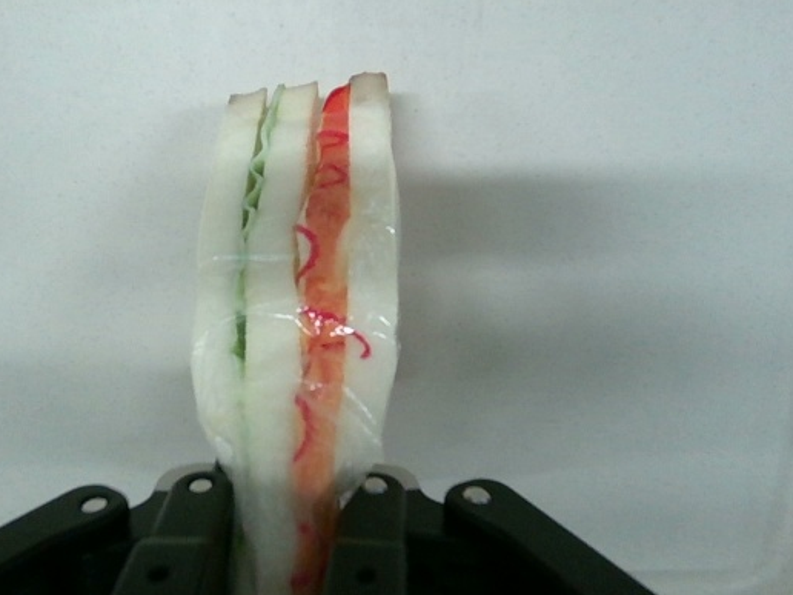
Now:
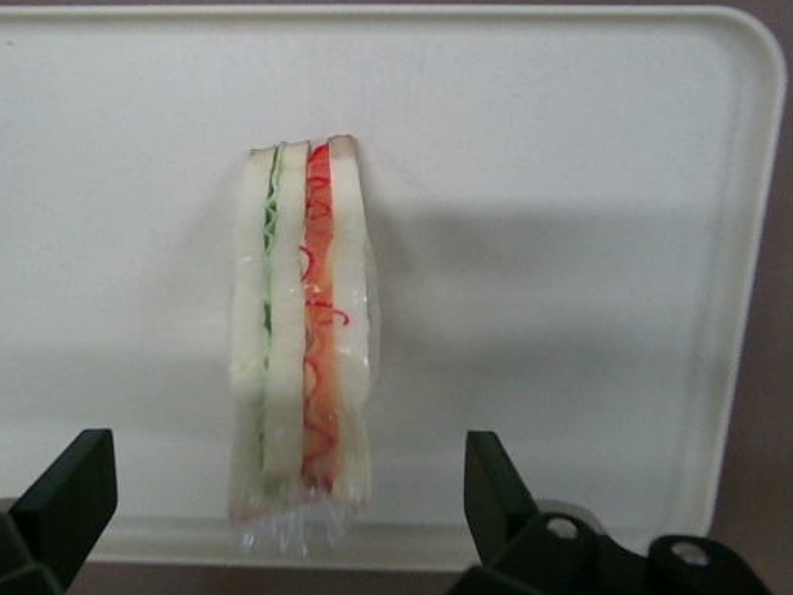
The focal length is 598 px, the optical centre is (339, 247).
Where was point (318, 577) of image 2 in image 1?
out of view
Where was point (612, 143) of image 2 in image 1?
[713, 115]
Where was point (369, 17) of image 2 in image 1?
out of view
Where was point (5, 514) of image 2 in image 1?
on the gripper
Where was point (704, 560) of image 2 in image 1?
on the gripper
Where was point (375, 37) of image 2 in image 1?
out of view
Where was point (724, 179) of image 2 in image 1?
out of view
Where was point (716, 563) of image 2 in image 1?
on the gripper
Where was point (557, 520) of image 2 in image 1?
on the gripper
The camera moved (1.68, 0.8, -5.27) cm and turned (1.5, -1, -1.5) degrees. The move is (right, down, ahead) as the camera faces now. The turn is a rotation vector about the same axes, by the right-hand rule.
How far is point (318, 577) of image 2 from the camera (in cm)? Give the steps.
In image 1: out of view, so can't triangulate
Depth ≈ 31.3 cm
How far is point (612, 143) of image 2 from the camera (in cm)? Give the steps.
In image 1: (713, 115)
Lens distortion: small
With the camera's turn undone = (713, 115) rotated by (-1.5, 1, 1.5) degrees = (729, 140)
Disparity in x = 729 − 612 = 117 px
Pixels from centre = 729 − 339 = 390 px
Depth = (focal length × move right − pixels from centre × move ahead) ÷ disparity = (598 × 1.68 − 390 × (-5.27)) ÷ 117 = (1004.64 − (-2055.3)) ÷ 117 = 3059.94 ÷ 117 = 26.2 cm
